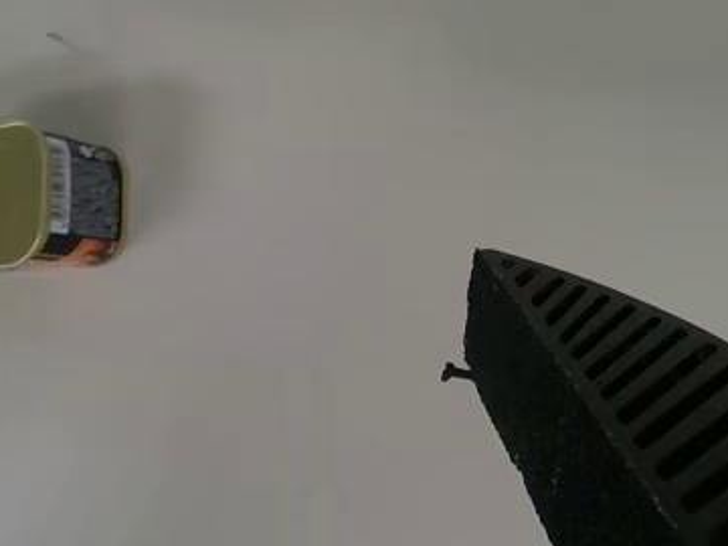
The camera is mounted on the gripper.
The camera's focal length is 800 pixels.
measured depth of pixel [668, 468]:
80 millimeters.
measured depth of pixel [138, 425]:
311 millimeters.
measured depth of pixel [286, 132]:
293 millimeters.
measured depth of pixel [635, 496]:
78 millimeters.
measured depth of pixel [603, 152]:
248 millimeters.
